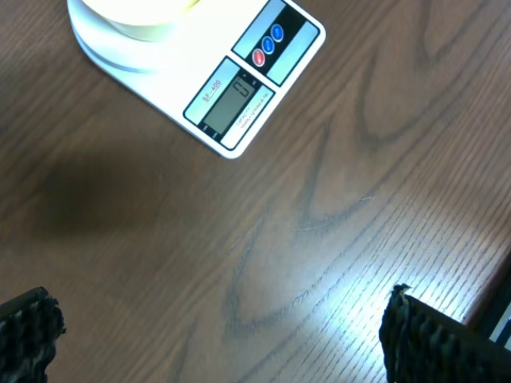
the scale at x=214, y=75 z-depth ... 30 centimetres
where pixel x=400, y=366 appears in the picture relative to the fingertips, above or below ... below
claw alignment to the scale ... 1 centimetre left, 3 centimetres up
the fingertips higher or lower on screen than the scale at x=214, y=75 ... lower
